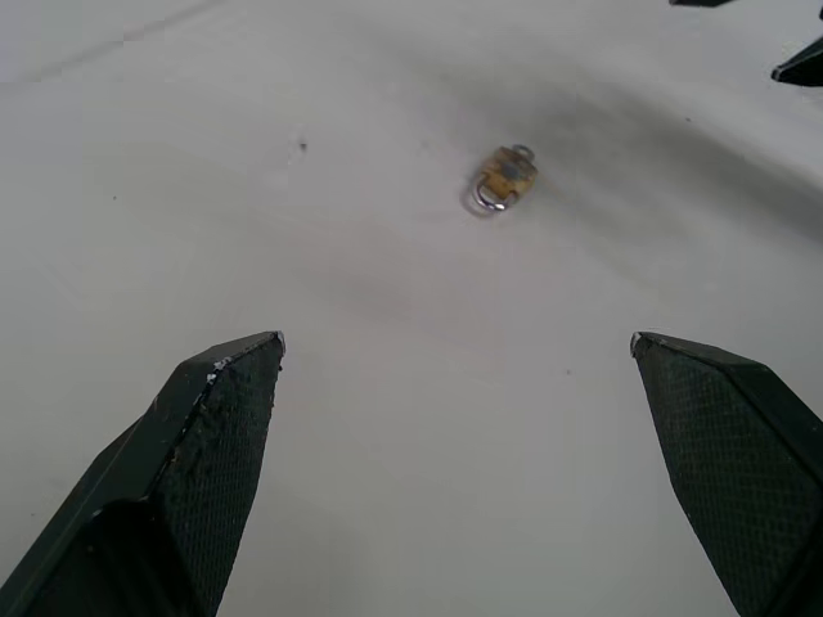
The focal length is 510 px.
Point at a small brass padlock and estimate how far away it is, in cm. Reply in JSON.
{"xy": [507, 176], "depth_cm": 23.7}
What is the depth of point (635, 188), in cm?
26.7
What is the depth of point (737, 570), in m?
0.069
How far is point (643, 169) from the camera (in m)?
0.279
